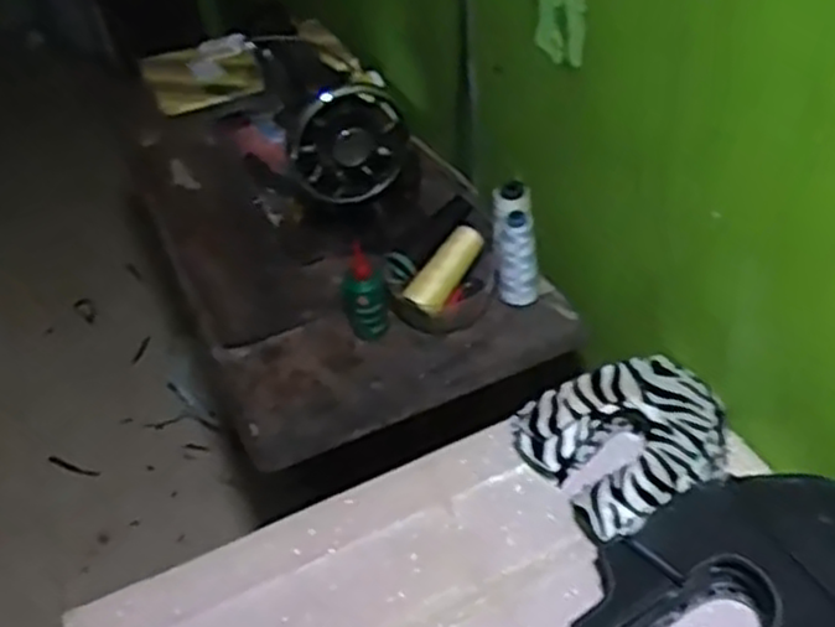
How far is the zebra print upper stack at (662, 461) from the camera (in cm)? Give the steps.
Edge pixels: (548, 477), (702, 380)
Real size: about 16.8 cm
Apparent size = sqrt((702 - 548)^2 + (477 - 380)^2) = 182 px
Focal length: about 890 px
Distance = focal length * real size / apparent size = 890 * 16.8 / 182 = 82.2 cm
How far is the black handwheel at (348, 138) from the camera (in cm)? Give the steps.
Edge pixels: (288, 145), (407, 145)
Real size: about 13.1 cm
Apparent size = 407 - 288 = 119 px
Distance = focal length * real size / apparent size = 890 * 13.1 / 119 = 98.0 cm
